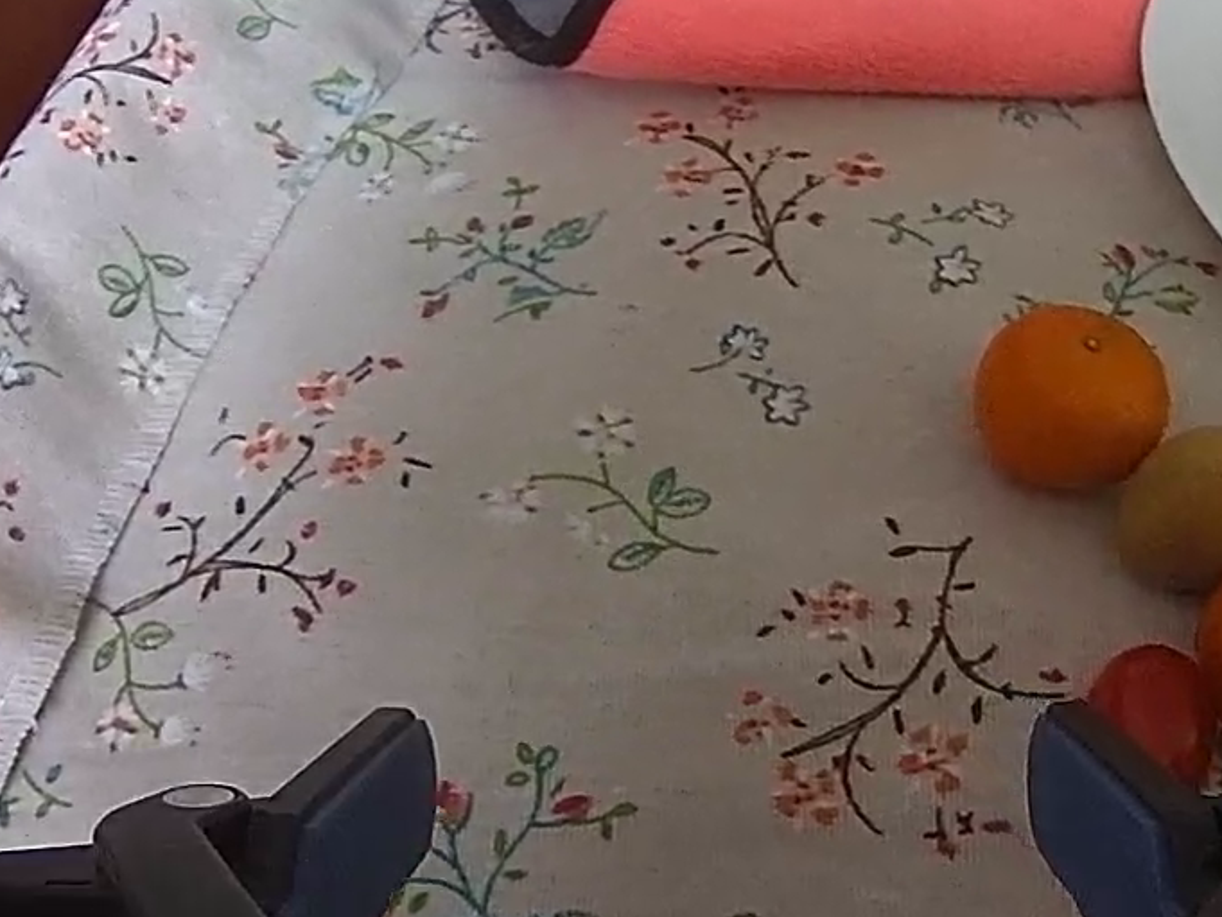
Input: I'm about to grab the orange located at (x=1068, y=388). How wide is it? No need to be exact. Write numbers in words.
Output: Three centimetres
Input: Need depth of the orange located at (x=1068, y=388) from the camera. No need to be exact. Write numbers in words.
Output: Twenty-two centimetres
Input: What's the 3D distance the orange located at (x=1068, y=388) to the red fruit located at (x=1147, y=688)? No need to be exact. Write numbers in words.
Output: Five centimetres
